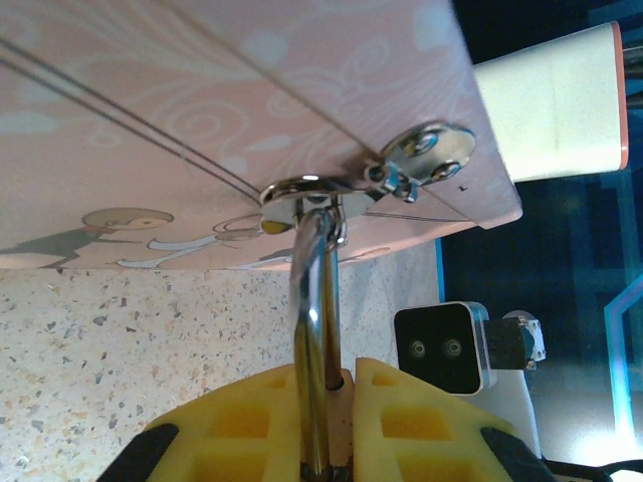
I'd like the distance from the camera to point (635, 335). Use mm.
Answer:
498 mm.
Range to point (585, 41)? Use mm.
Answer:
338 mm.
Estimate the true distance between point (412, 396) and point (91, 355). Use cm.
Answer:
10.6 cm.
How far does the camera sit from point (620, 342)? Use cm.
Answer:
50.5 cm.
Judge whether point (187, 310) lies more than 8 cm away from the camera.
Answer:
Yes.
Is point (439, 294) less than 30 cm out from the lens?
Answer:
No.
